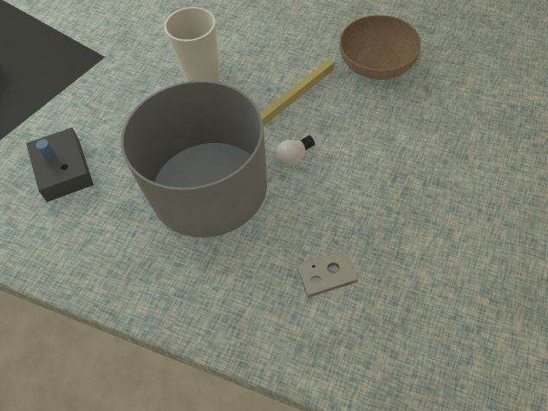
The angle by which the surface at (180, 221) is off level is 87 deg.
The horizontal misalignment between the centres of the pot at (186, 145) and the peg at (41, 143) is 222mm.
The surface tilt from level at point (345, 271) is 0 deg.
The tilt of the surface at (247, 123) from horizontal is 87 deg.
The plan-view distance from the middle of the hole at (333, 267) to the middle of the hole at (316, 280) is 27mm.
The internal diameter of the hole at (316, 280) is 14mm.
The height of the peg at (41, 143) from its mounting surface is 25mm.
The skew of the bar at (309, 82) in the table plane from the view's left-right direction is 45 deg.
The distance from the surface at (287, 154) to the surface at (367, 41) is 278mm.
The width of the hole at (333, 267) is 16mm.
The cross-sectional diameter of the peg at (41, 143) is 16mm.
